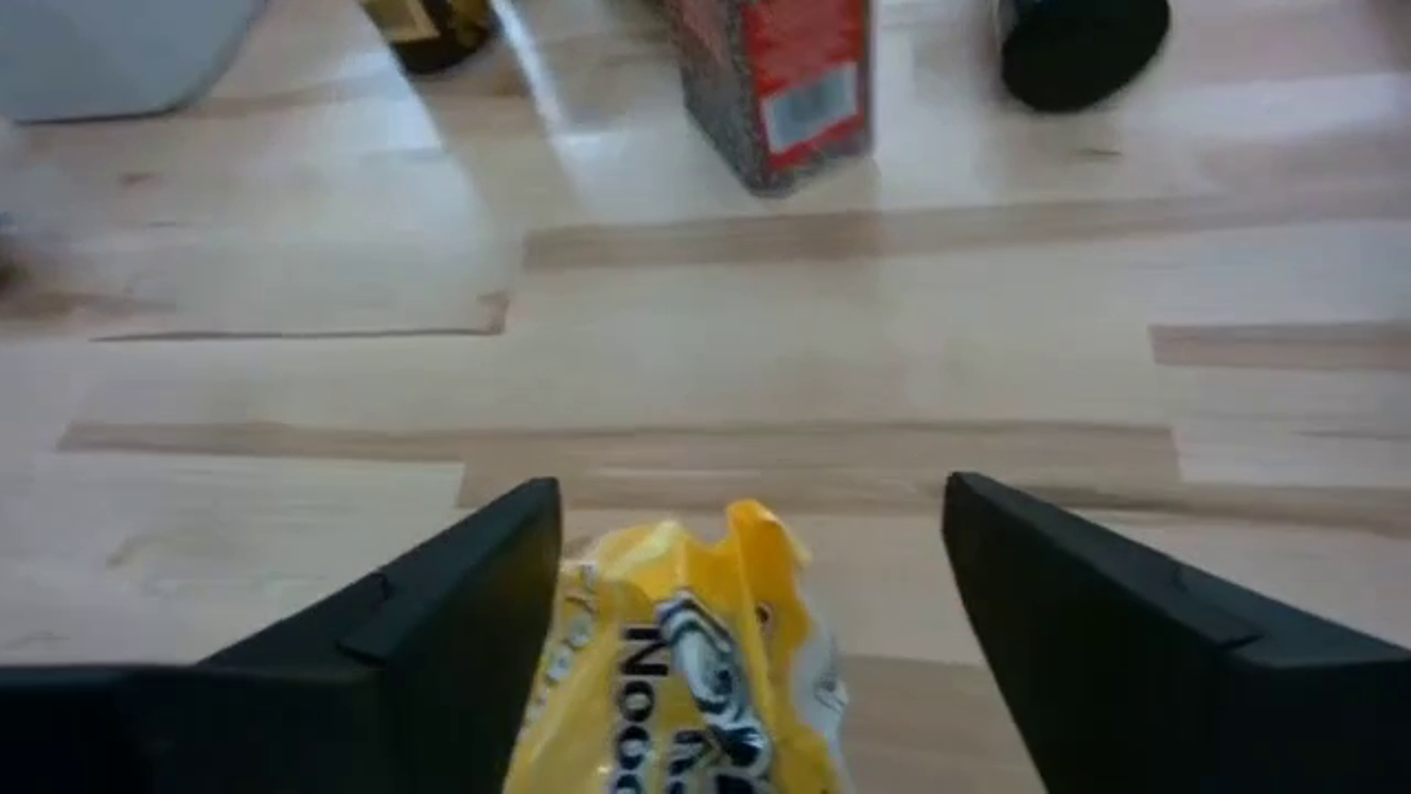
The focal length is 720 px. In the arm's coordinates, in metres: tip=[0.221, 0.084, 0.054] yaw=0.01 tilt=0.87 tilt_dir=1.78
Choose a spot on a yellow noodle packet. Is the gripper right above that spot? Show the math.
Yellow noodle packet: pixel (695, 649)
Where the gripper would land: (775, 518)
Offset right in the image ~ -0.012 m
Offset up in the image ~ -0.020 m
Image right, in the arm's axes = (cos(yaw), sin(yaw)) = (cos(0.01), sin(0.01)) = (1.000, 0.010)
Image up, in the arm's axes = (-sin(yaw), cos(yaw)) = (-0.010, 1.000)
Move = offset right * image right + offset up * image up = -0.012 * (1.000, 0.010) + (-0.020) * (-0.010, 1.000) = (-0.012, -0.020) m
New position = tip + move = (0.221, 0.084) + (-0.012, -0.020) = (0.209, 0.064) m
Length of the move = sqrt((-0.012)**2 + (-0.020)**2) = 0.023 m
Lined up (within 0.02 m)? 0.023 >= 0.02, so no
